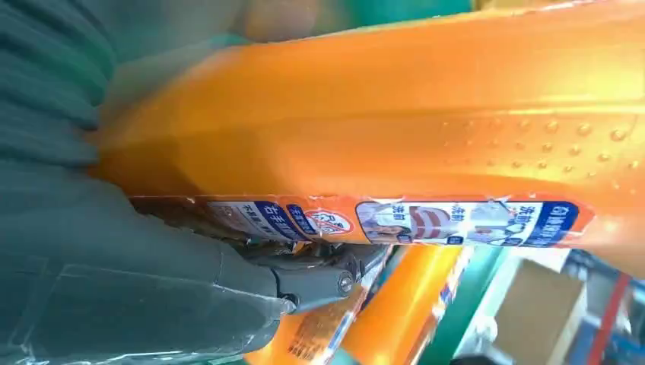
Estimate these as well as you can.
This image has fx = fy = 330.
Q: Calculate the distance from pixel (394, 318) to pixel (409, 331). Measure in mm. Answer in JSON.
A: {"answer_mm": 19}
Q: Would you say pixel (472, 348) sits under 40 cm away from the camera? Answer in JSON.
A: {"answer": false}
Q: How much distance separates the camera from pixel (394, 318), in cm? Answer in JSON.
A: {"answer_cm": 32.4}
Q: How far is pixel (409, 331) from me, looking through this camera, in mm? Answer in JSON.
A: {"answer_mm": 321}
